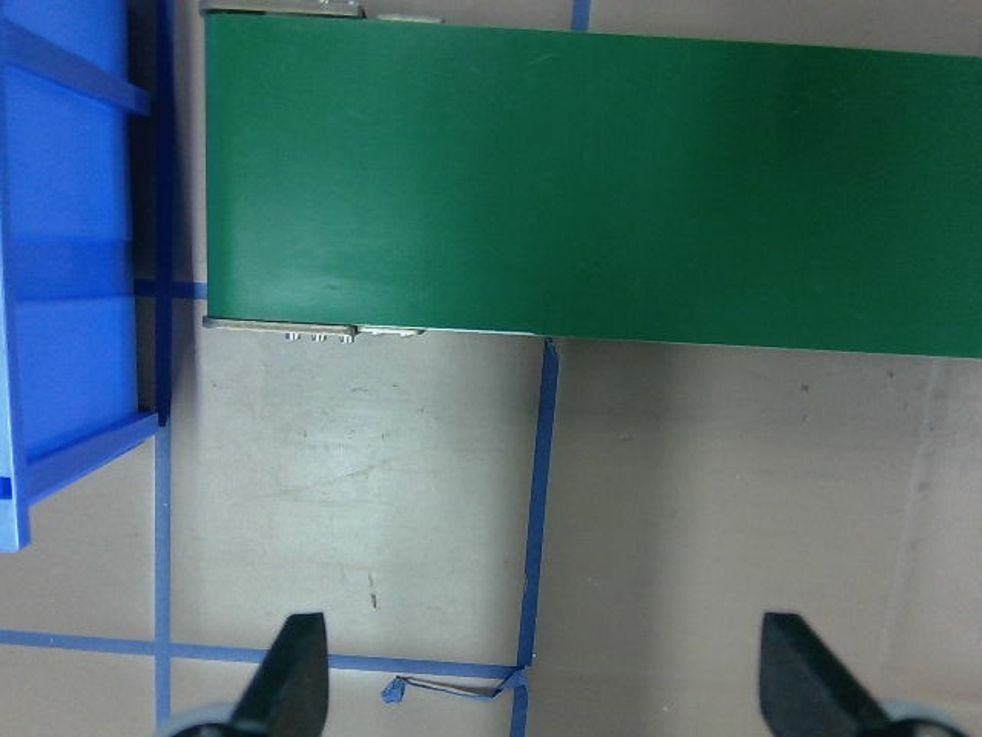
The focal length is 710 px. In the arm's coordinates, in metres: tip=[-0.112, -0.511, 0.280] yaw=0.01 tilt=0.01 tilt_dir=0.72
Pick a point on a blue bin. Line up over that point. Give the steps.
Blue bin: at (69, 415)
Going straight down, the gripper lands at: (514, 414)
Offset right in the image ≈ -0.231 m
Offset up in the image ≈ 0.018 m
Image right, in the arm's axes = (cos(yaw), sin(yaw)) = (cos(0.01), sin(0.01)) = (1.000, 0.010)
Image up, in the arm's axes = (-sin(yaw), cos(yaw)) = (-0.010, 1.000)
Move = offset right × image right + offset up × image up = -0.231 × (1.000, 0.010) + 0.018 × (-0.010, 1.000) = (-0.231, 0.016) m
Goal = tip + move = (-0.112, -0.511) + (-0.231, 0.016) = (-0.343, -0.495) m
Length of the move = √((-0.231)² + 0.016²) = 0.232 m
Already lined up (within 0.02 m)? 0.232 ≥ 0.02, so no
